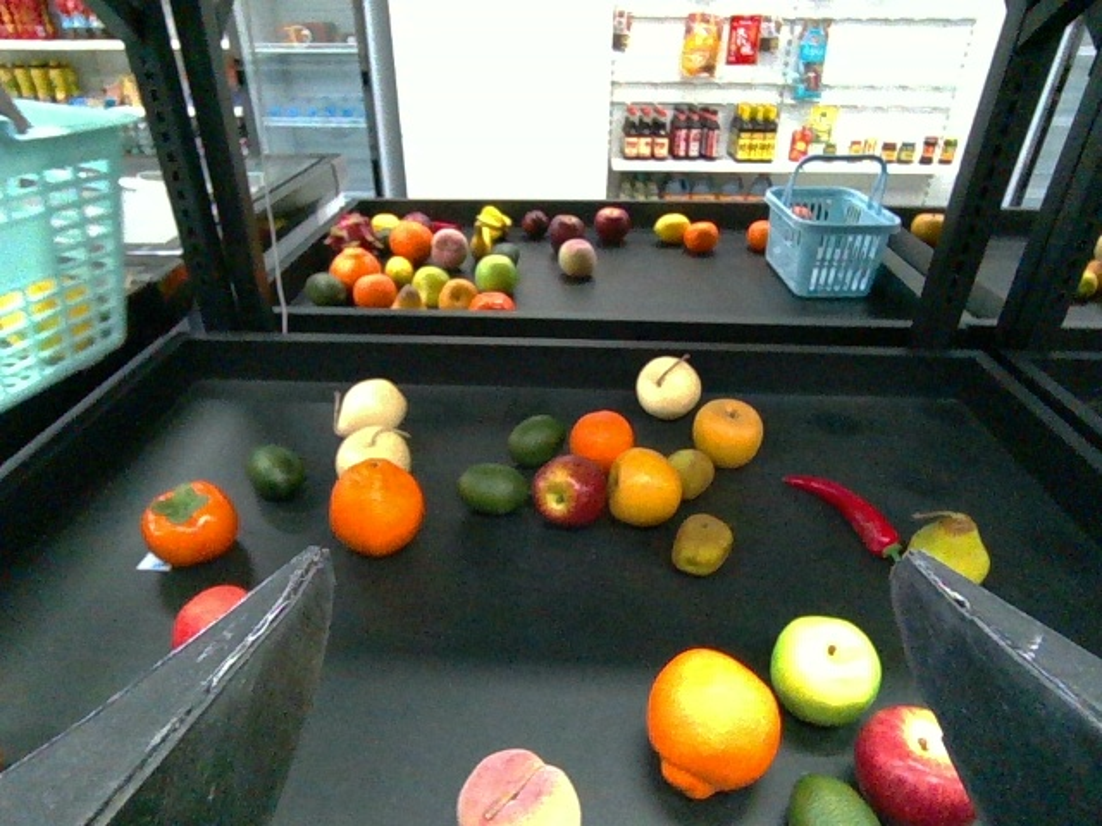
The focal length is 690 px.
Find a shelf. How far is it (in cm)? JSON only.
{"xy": [515, 603], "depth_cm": 66.4}
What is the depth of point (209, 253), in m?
0.97
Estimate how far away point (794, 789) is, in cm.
49.1
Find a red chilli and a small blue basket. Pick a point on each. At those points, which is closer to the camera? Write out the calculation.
Red chilli: pixel (863, 517), depth ~ 74.6 cm
Small blue basket: pixel (832, 240), depth ~ 131.3 cm
Depths: 74.6 < 131.3
Answer: red chilli
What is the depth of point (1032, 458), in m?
0.85
